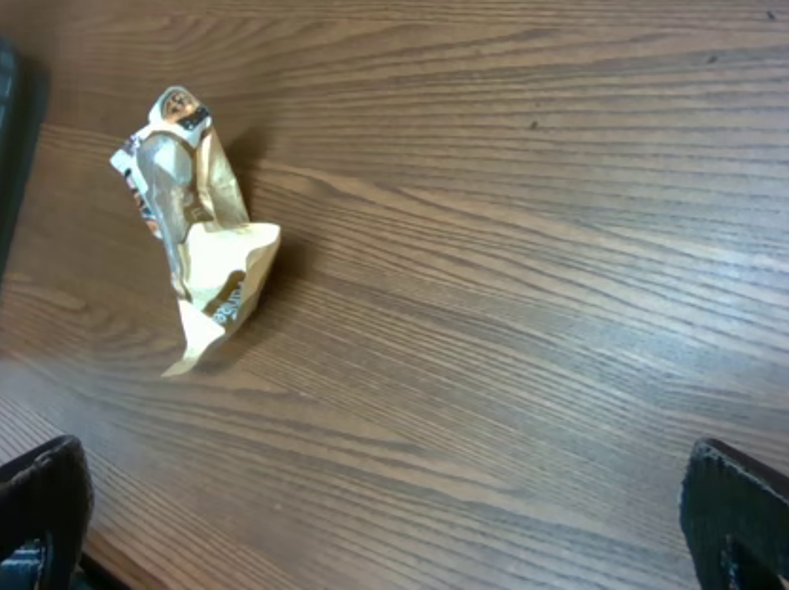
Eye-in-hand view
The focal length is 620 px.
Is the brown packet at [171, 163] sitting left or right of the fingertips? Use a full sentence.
The side of the gripper that the brown packet at [171, 163] is on is the left.

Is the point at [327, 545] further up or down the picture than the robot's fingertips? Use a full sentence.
In the picture, the point at [327, 545] appears further down.

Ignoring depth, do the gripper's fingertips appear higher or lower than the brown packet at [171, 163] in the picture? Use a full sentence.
In the picture, the gripper's fingertips appear lower than the brown packet at [171, 163].

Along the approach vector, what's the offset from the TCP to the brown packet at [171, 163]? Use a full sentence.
The approach-axis offset between the TCP and the brown packet at [171, 163] is 0.321 metres.

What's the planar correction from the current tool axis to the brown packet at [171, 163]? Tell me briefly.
Move 0.143 metres to the left and 0.048 metres down.

